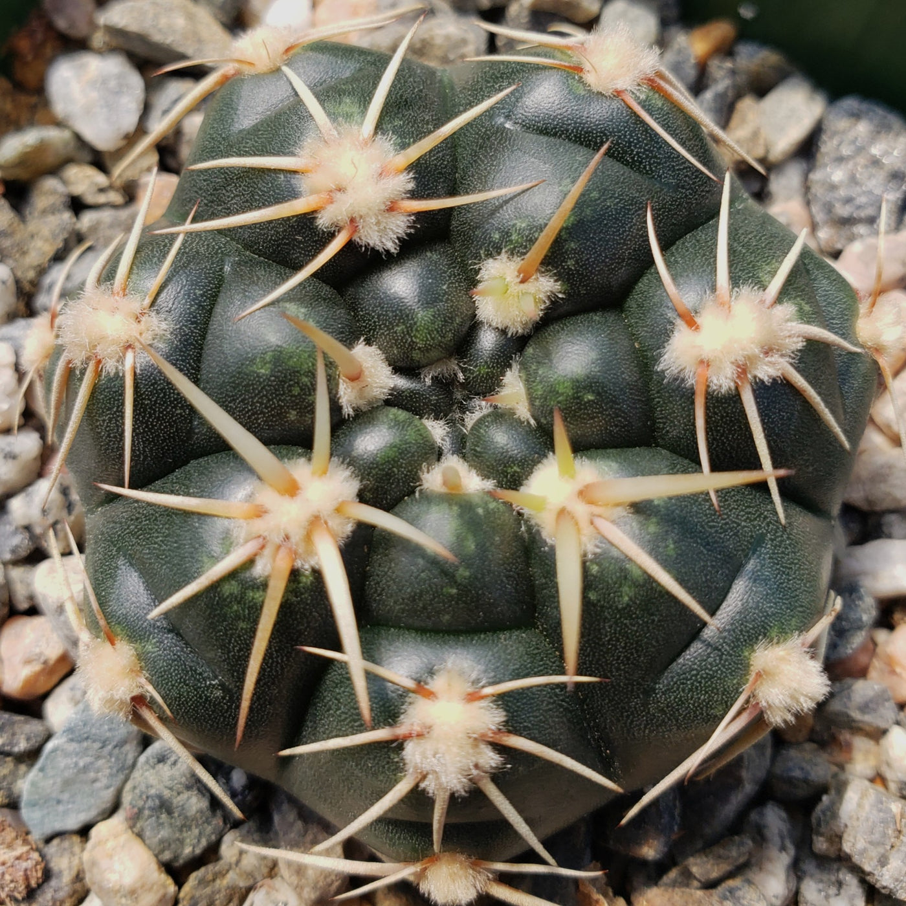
- real distance the green cactus body near (x=496, y=450) to the white woolly areole near (x=734, y=342): 0.6 inches
- real distance the point at (x=718, y=576) to the point at (x=473, y=242): 1.0 inches
- the point at (x=59, y=237) depth from viewpoint: 4.3 inches
